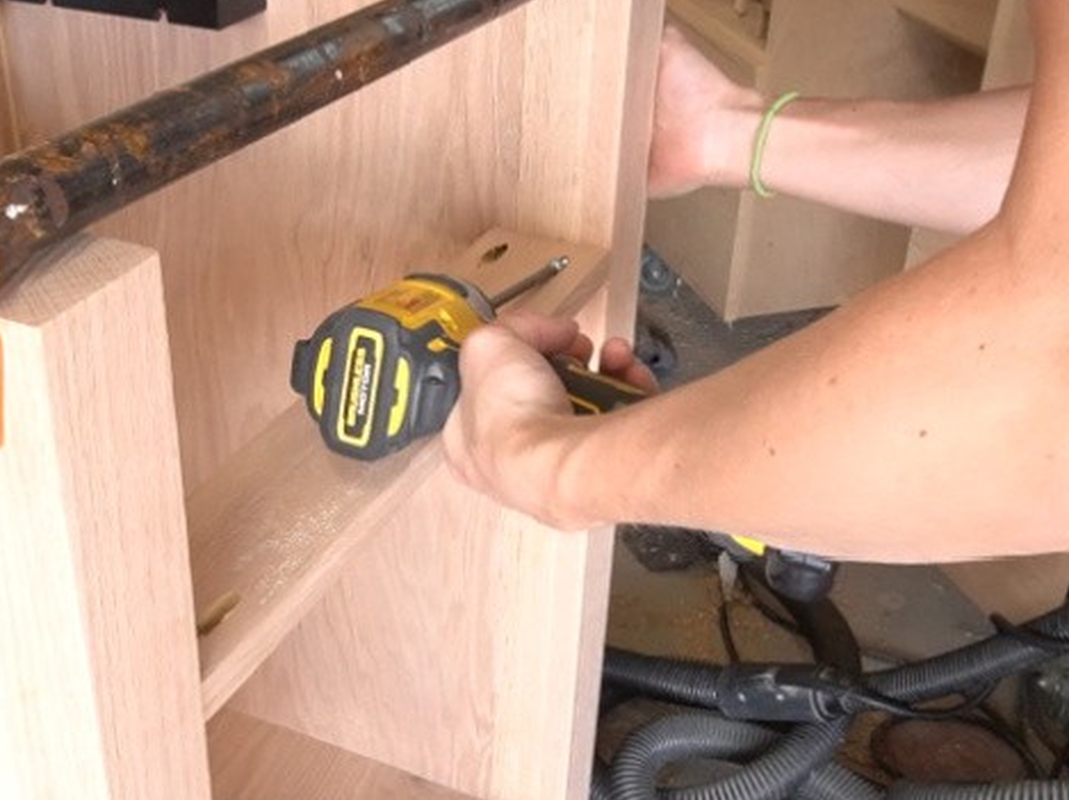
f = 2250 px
Q1. Need depth of the wood shelf edge located at (324, 491) from the camera. [meters]
A1. 0.894

Q2. Checking: how far is the cordless drill located at (418, 388) from my camera right now (meters)?
A2. 0.901

Q3. Tell me the distance from the camera to the spot at pixel (470, 215). [meters]
A3. 1.067

Q4. I'd like to know the distance between the spot at pixel (128, 295) and the spot at pixel (85, 716). [meters]
A4. 0.145

Q5. how far the spot at pixel (470, 215) from the wood shelf edge located at (324, 491)
[meters]
A5. 0.228

